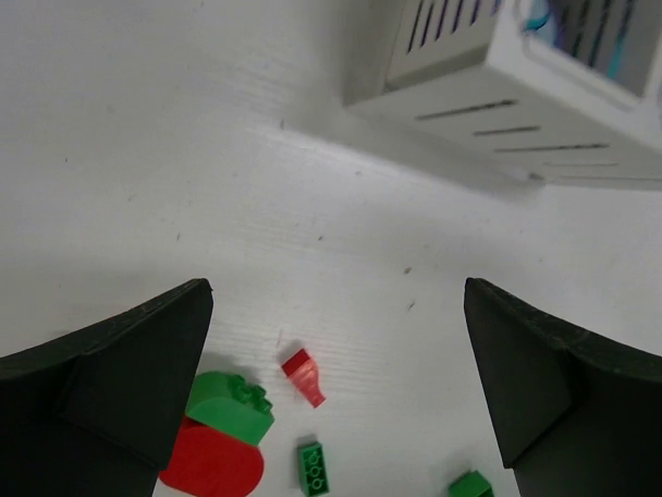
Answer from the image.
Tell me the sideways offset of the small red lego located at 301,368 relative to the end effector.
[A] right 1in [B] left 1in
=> B
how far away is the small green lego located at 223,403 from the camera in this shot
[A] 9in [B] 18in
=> A
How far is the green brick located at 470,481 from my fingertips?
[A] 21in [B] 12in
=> B
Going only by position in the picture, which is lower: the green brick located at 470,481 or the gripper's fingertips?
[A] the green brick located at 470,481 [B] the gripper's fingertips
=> A
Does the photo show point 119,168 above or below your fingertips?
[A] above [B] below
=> A
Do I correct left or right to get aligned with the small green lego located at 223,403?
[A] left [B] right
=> A
